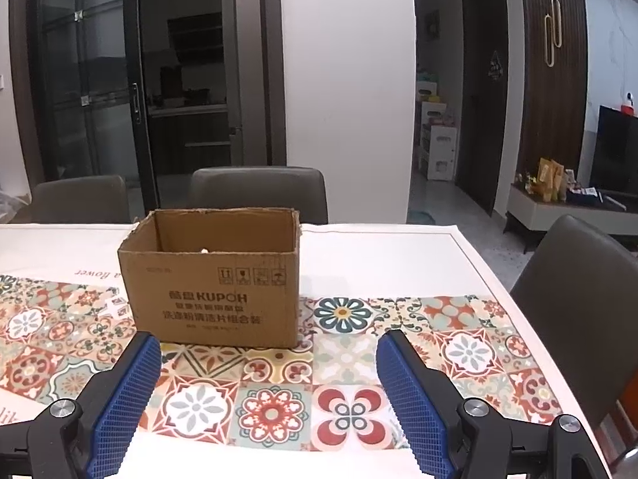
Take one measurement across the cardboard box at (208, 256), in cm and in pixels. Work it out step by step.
Actual size ≈ 20.8 cm
Edges: (207, 345), (209, 209)
Size in the image = sqrt((209 - 207)^2 + (345 - 209)^2) = 136 px
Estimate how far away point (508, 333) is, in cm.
45.7
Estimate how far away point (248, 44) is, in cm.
155.8
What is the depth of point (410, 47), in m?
1.324
